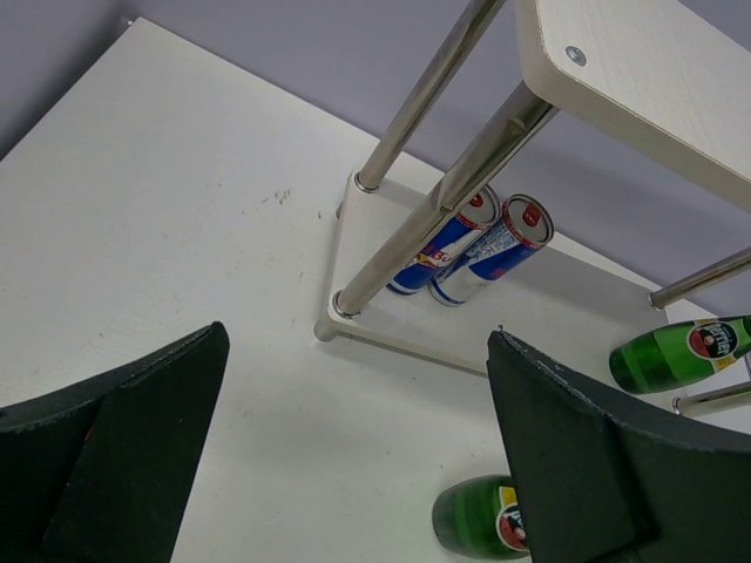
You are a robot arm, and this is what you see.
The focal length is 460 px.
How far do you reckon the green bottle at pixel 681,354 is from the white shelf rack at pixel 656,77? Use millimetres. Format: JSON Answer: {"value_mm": 348}
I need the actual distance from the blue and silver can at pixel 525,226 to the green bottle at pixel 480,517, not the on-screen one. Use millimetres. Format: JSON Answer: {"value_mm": 240}
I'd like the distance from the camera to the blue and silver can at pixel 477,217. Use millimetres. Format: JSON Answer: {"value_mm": 374}
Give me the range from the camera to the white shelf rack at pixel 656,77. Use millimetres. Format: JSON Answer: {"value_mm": 246}
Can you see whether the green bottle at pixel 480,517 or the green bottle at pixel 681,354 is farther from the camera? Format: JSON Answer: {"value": "green bottle at pixel 681,354"}
